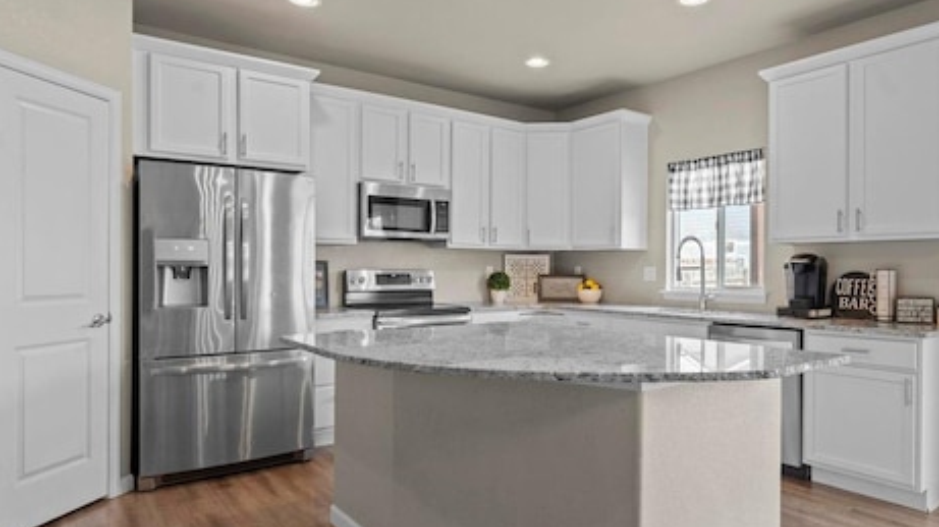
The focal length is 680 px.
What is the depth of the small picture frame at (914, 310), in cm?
369.1
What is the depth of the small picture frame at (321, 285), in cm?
483.6
